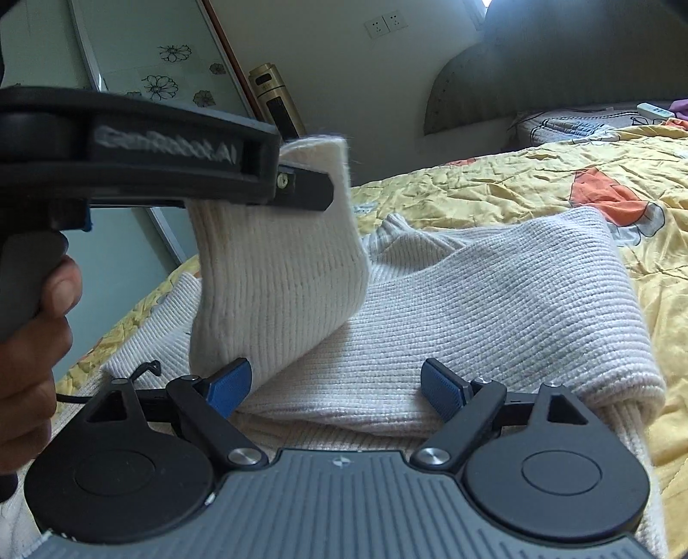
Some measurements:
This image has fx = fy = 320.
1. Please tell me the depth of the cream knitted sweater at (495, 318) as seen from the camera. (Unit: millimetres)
152 millimetres.
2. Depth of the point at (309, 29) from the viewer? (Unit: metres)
1.104 metres.
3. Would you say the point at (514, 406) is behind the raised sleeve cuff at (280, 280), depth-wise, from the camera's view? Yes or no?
No.
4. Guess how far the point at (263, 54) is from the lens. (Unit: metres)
1.223 metres.
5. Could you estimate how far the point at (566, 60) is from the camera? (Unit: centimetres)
78.7 centimetres.
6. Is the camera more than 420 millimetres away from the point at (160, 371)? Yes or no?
No.
